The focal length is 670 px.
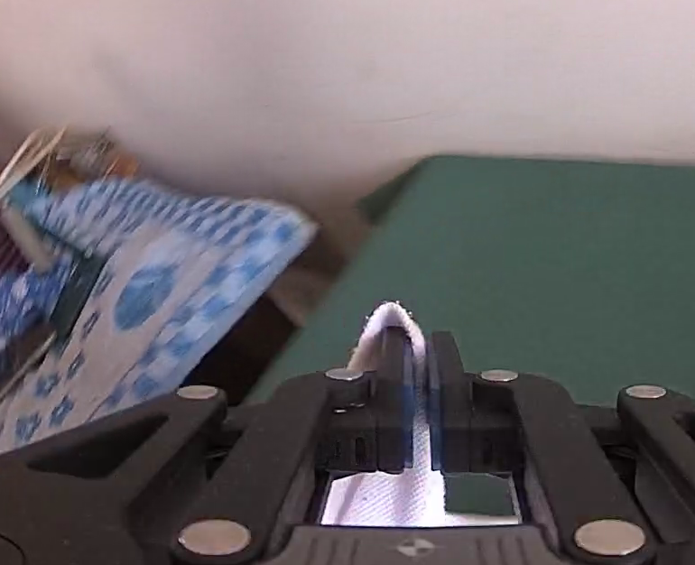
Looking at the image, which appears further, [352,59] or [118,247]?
[118,247]

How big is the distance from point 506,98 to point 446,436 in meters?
0.32

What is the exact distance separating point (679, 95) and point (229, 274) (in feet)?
1.16

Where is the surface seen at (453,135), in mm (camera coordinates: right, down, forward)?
(71, -98, 442)

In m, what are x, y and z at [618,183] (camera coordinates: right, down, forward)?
(0.157, -0.055, 0.367)

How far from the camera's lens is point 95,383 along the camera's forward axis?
0.52m

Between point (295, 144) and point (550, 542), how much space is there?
52.2 cm

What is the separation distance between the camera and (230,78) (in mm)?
539

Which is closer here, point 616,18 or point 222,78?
point 616,18

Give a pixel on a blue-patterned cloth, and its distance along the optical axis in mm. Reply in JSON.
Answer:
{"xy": [147, 314], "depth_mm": 543}

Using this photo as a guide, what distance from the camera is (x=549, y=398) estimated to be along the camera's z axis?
9.6cm

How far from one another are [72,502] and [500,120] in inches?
14.95

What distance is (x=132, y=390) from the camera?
0.49m

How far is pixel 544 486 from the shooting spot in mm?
73

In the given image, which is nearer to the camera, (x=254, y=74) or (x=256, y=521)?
(x=256, y=521)

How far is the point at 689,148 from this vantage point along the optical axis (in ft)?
1.08

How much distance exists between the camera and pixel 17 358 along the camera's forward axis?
603 millimetres

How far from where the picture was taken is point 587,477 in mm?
74
